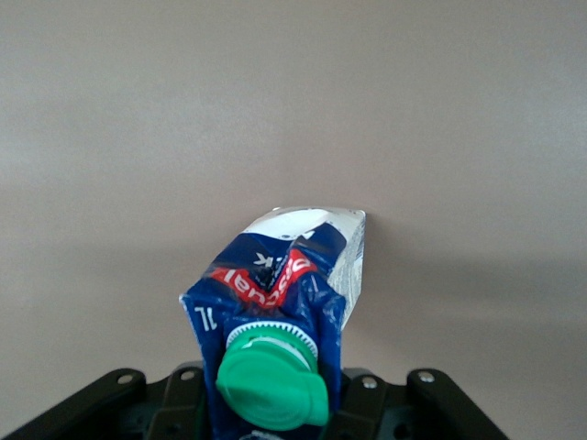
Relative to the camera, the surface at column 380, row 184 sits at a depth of 287 millimetres.
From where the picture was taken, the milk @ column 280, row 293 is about 116 millimetres away.
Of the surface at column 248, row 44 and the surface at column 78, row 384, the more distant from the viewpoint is the surface at column 78, row 384.
